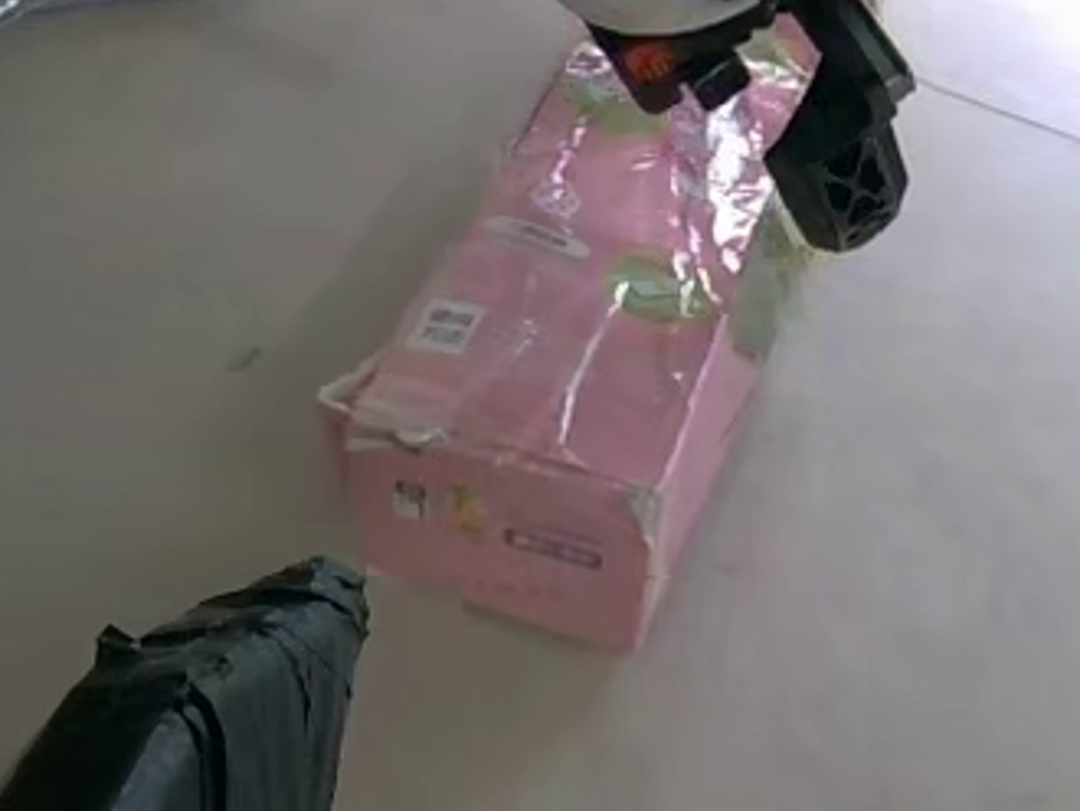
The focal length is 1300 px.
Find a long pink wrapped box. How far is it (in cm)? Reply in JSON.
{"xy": [571, 361], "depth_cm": 22.8}
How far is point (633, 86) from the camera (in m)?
0.242
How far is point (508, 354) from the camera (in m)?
0.227
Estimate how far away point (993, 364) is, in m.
0.294
